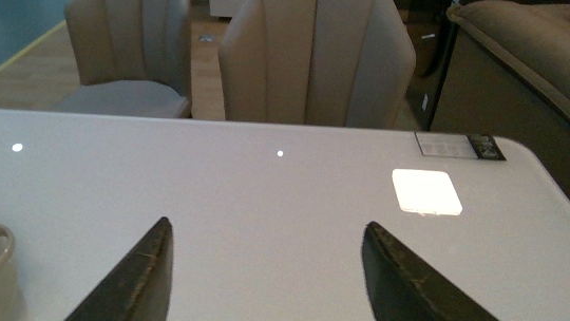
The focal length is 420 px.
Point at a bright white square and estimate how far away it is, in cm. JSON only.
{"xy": [425, 192], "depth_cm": 64.7}
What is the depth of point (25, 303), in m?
0.47
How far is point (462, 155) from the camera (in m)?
0.72
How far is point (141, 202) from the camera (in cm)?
64.0
